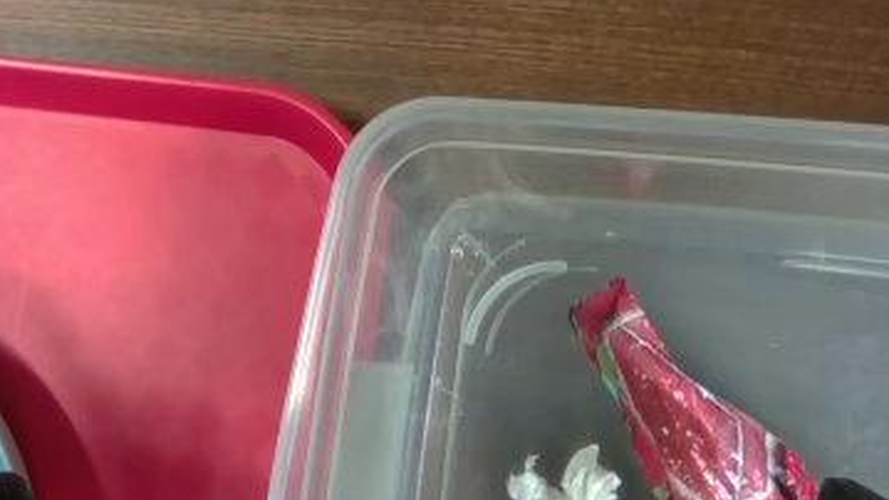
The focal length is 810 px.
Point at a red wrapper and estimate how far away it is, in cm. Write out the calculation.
Pixel: (734, 483)
Edge pixels: (657, 498), (788, 448)
Size in the image = sqrt((788 - 657)**2 + (498 - 448)**2) = 140 px
Real size ~ 3.8 cm
Distance from the camera = focal length * real size / size in the image = 810 * 3.8 / 140 = 22.0 cm
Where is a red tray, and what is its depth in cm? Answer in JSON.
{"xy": [63, 209], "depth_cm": 27.2}
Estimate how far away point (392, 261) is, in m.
0.174
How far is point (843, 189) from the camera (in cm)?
16.3
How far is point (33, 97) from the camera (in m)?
0.275
